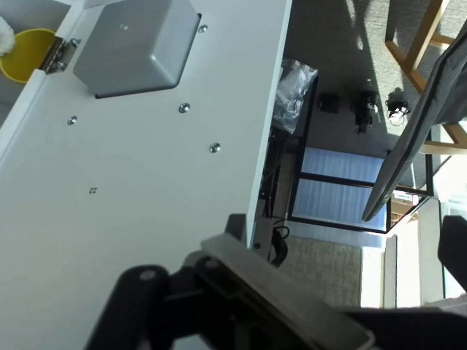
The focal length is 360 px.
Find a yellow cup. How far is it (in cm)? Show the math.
Position in the image: (20, 62)
Edges: (8, 77), (42, 28)
Span in the image = sqrt((42 - 8)**2 + (77 - 28)**2) = 60 px
Physical span ~ 7.1 cm
Distance = focal length * physical span / span in the image = 360 * 7.1 / 60 = 42.6 cm
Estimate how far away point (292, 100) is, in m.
2.09
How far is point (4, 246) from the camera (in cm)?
26.4
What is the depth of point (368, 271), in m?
3.06
